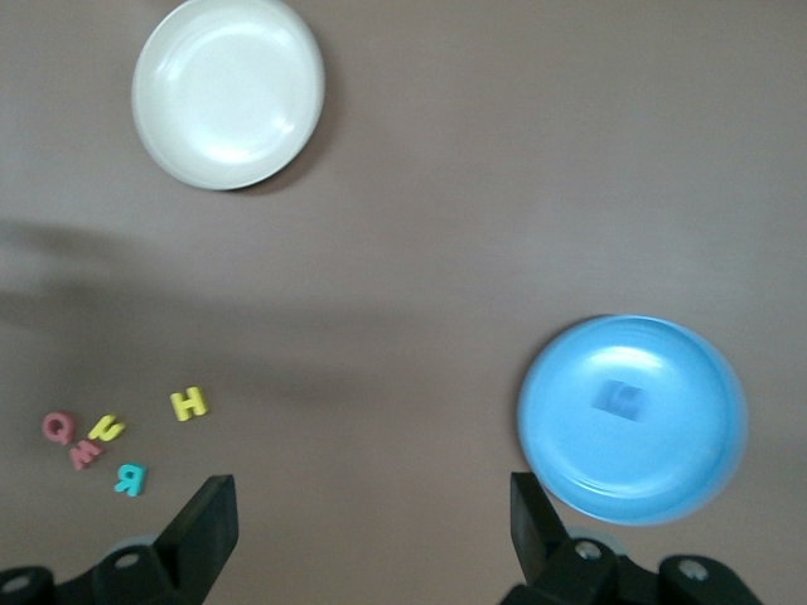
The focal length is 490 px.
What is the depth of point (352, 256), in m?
0.51
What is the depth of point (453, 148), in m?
0.49
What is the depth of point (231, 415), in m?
0.52
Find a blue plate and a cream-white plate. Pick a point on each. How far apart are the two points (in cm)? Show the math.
Blue plate: at (634, 425), depth ~ 46.9 cm
Cream-white plate: at (228, 85), depth ~ 51.1 cm
Difference in the image plane ~ 53.7 cm
Depth difference = 51.1 - 46.9 = 4.2 cm
Total distance = sqrt(difference in the image plane**2 + depth difference**2) = sqrt(53.7**2 + 4.2**2) = 53.9 cm
